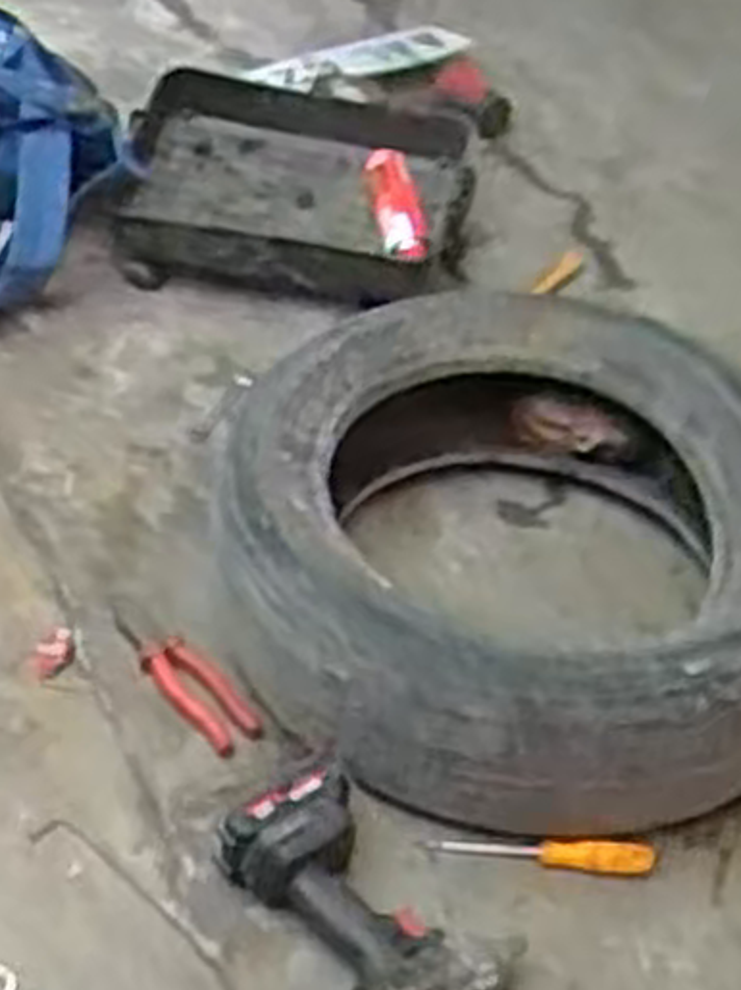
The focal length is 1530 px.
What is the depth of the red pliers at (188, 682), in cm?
142.5
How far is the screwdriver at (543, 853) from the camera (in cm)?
128.6
